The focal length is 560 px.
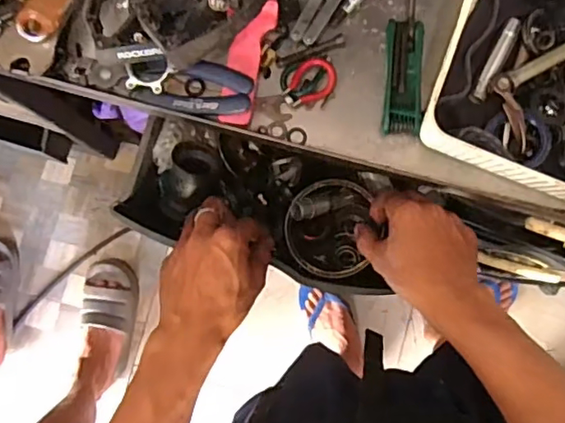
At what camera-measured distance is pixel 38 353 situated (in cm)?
140.1

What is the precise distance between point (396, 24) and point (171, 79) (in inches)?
8.27

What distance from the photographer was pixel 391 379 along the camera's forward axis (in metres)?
0.586

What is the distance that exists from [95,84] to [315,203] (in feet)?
0.774

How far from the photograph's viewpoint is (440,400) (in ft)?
1.737

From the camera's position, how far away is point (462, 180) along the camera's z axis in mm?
496

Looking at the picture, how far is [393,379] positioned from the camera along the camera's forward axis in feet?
1.924

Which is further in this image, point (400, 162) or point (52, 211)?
point (52, 211)

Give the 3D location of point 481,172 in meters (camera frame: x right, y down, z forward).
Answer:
(0.185, -0.036, 0.495)

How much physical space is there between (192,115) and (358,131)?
149 mm

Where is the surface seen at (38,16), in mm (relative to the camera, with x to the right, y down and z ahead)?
(-202, -165, 497)

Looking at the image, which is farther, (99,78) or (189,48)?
(99,78)

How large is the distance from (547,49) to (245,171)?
0.327 metres

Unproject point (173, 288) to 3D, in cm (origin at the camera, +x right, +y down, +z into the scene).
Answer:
(-8.7, 6.4, 48.6)

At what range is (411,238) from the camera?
474mm

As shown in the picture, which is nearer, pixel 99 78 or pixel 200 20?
pixel 200 20

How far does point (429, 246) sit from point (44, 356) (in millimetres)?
1188

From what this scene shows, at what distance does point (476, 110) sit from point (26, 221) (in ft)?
3.879

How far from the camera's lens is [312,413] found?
534 millimetres

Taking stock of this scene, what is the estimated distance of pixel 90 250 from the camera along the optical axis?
1.395 metres

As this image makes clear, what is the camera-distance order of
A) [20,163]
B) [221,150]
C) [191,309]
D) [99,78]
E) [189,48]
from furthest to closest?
[20,163] > [221,150] > [99,78] > [191,309] > [189,48]

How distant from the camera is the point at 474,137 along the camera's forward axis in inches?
18.24

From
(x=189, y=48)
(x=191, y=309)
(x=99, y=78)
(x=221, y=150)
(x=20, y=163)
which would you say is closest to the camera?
(x=189, y=48)
